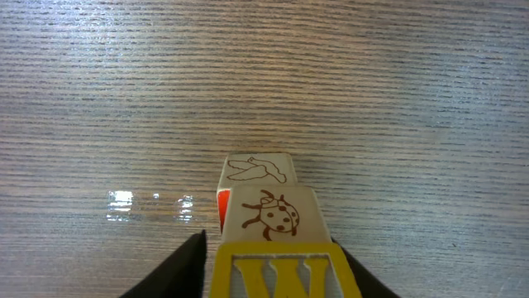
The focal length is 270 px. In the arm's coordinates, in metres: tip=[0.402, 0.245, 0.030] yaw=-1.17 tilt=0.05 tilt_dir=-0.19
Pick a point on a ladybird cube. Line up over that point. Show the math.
Ladybird cube: pixel (274, 213)
Spot straight below the gripper: (260, 189)
Gap right in the image ≈ 0.004 m
Gap up in the image ≈ 0.021 m, ignoring height (the point only appears below the landing spot because of the viewpoint)
Image right, in the arm's axes = (cos(yaw), sin(yaw)) = (cos(-1.17), sin(-1.17)) = (0.390, -0.921)
Image up, in the arm's axes = (-sin(yaw), cos(yaw)) = (0.921, 0.390)
Move = gap right × image right + gap up × image up = 0.004 × (0.390, -0.921) + 0.021 × (0.921, 0.390) = (0.021, 0.005) m
New position = tip + move = (0.402, 0.245) + (0.021, 0.005) = (0.423, 0.250) m
Distance to move = √(0.021² + 0.005²) = 0.022 m
Lined up to begin with (within 0.02 m)? 0.022 ≥ 0.02, so no
